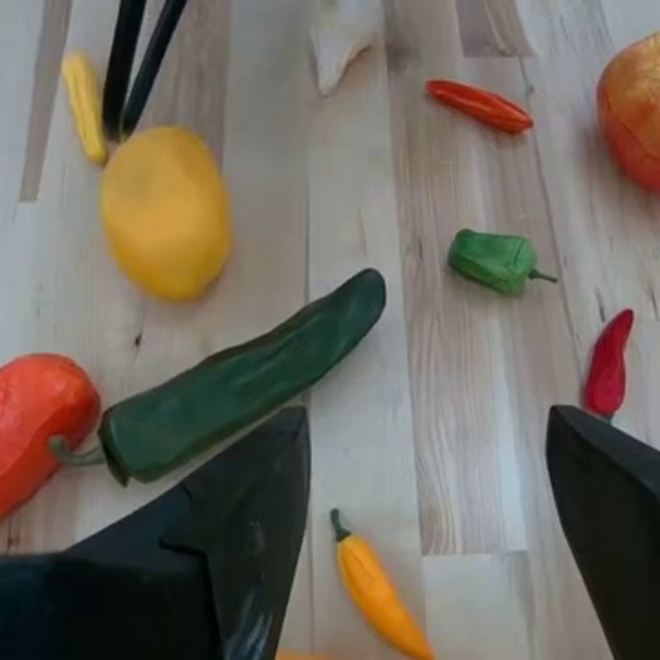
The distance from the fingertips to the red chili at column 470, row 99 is 251 mm.
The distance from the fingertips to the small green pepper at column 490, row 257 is 170 mm.
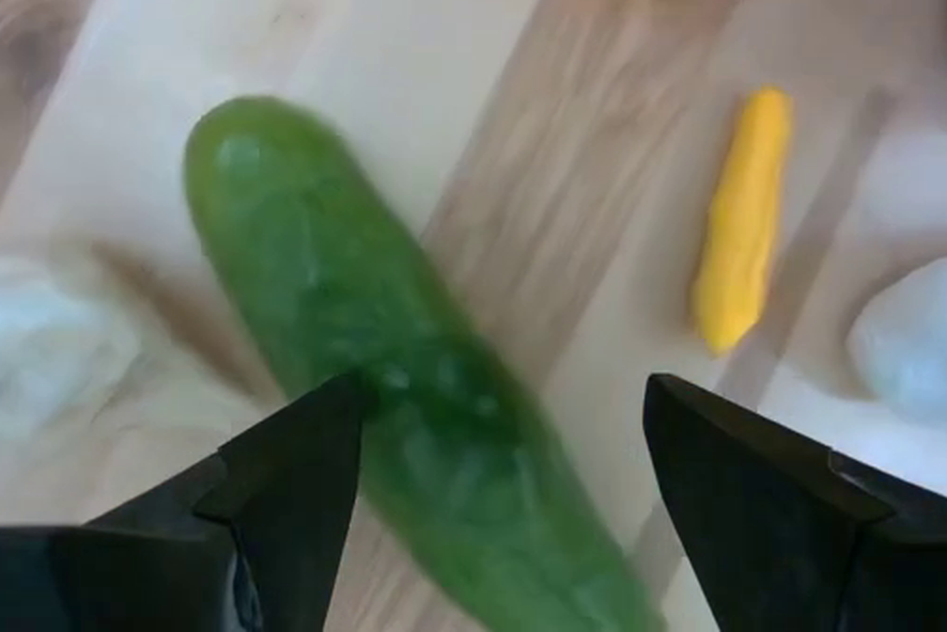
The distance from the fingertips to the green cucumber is 41 mm.
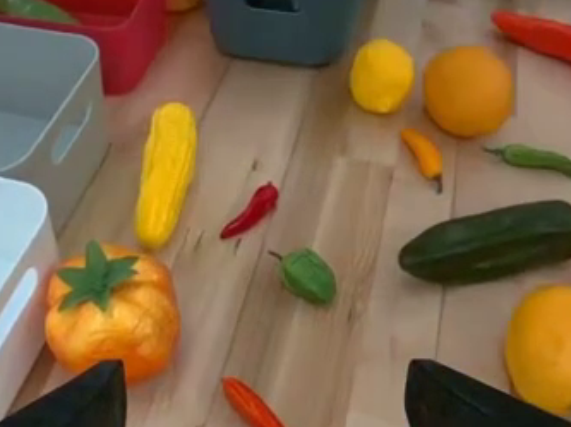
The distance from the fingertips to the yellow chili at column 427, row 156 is 355 mm.
